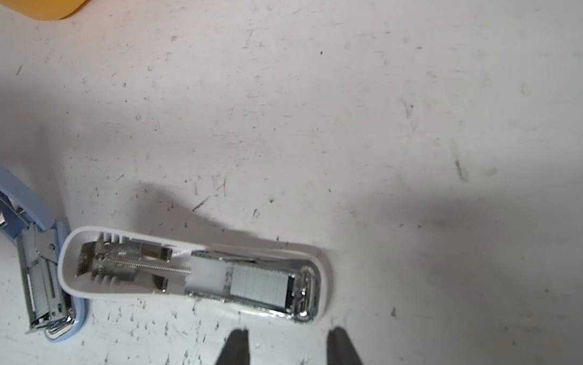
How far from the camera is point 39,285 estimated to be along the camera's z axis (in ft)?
0.643

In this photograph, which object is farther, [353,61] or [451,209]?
[353,61]

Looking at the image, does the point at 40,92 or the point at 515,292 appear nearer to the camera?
the point at 515,292

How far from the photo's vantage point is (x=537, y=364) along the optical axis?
0.427 ft

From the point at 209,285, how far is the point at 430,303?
0.093m

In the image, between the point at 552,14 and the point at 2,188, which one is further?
the point at 2,188

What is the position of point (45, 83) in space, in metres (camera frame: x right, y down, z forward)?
(-0.169, -0.064, 0.239)

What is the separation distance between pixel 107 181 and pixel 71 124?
0.167 feet

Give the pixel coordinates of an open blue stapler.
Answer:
(14, 235)

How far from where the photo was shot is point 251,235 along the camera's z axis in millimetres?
172

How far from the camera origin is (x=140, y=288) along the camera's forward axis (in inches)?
6.63

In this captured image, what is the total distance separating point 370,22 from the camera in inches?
6.47

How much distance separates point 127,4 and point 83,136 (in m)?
0.084

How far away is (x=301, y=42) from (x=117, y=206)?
0.432ft

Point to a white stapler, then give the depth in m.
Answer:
(198, 268), 0.169 m

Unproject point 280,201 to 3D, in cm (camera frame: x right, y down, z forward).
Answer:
(-0.5, 0.7, 16.9)

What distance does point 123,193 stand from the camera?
20.2 cm

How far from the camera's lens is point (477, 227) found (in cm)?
14.1

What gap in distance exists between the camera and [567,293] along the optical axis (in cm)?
12.9
